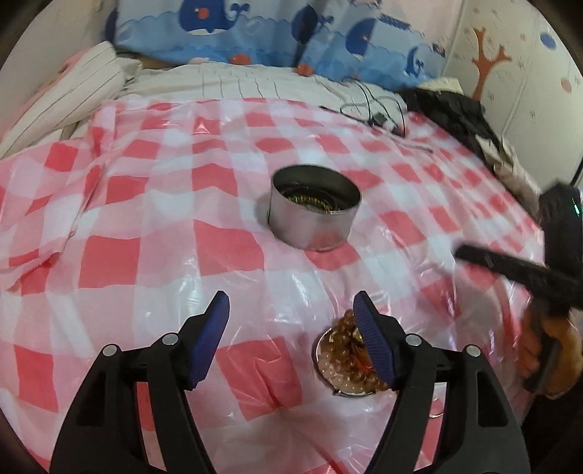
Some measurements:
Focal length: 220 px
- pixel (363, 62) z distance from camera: 756 mm
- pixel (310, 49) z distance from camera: 651 mm
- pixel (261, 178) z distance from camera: 291 mm
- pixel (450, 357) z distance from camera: 63 mm
